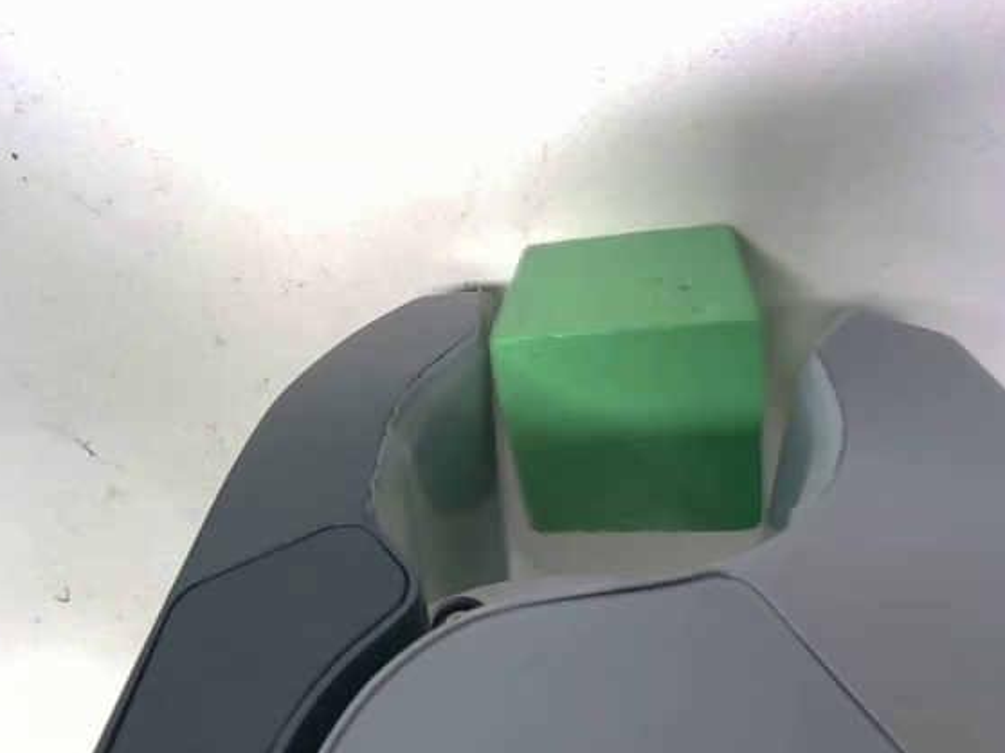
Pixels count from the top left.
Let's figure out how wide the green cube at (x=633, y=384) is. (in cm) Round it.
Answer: 4 centimetres
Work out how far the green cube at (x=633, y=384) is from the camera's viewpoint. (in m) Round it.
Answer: 0.10 metres
